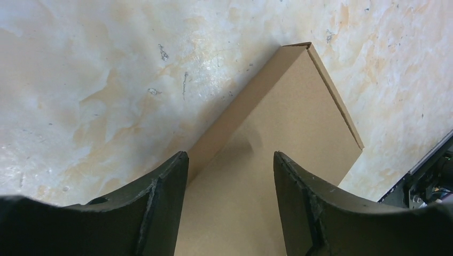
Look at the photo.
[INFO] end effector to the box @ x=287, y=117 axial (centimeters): 3.3
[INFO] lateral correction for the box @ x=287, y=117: right
